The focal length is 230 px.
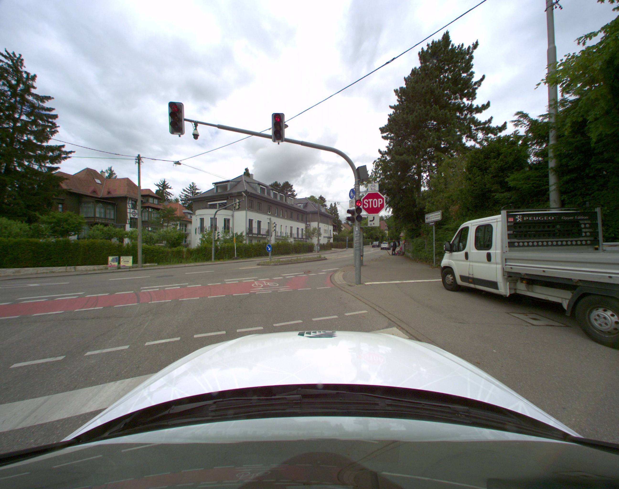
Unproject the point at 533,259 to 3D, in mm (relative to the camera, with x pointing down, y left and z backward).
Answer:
(310, -4125, -4358)

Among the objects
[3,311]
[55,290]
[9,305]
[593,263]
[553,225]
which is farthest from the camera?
[55,290]

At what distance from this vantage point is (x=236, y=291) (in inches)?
295

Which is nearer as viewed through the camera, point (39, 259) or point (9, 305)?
point (9, 305)

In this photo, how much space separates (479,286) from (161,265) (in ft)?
81.1

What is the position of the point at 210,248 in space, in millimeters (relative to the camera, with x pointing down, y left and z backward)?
(577, 11506, -25865)

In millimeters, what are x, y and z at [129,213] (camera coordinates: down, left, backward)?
(-5432, 33762, -42441)

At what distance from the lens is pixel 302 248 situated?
37687 millimetres

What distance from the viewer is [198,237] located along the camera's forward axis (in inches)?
1402

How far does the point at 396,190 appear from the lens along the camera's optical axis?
18392 millimetres

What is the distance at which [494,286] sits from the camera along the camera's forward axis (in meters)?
5.39

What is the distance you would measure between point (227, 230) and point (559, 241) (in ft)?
110

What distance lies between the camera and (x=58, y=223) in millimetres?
25294

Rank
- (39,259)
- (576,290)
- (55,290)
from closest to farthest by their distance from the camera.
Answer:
(576,290) → (55,290) → (39,259)

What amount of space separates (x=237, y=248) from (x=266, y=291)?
868 inches

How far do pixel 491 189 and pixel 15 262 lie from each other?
1222 inches

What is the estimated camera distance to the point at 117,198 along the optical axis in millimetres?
42005

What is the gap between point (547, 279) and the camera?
4113 millimetres

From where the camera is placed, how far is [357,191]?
9.01 metres

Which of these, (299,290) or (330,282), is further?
(330,282)

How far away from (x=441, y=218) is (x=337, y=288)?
26.4 feet

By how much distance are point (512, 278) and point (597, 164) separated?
12.2 feet

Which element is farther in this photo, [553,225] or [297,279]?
[297,279]
